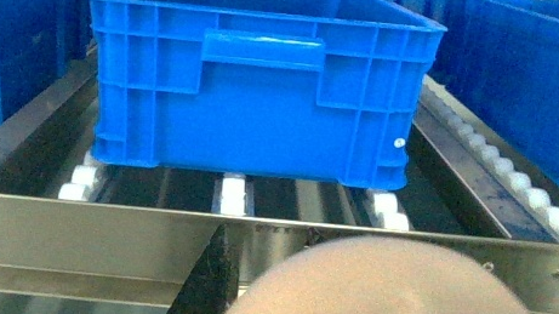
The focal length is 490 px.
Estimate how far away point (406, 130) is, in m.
0.460
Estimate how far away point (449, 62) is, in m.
0.823
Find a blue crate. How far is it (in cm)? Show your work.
Position in the image: (245, 64)
Endpoints: (99, 53), (421, 83)
Size in pixels = √((421 − 99)² + (83 − 53)²) = 323 px
True size ≈ 29.1 cm
Distance = focal length × true size ÷ size in pixels = 490 × 29.1 ÷ 323 = 44.1 cm
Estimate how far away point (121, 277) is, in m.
0.414
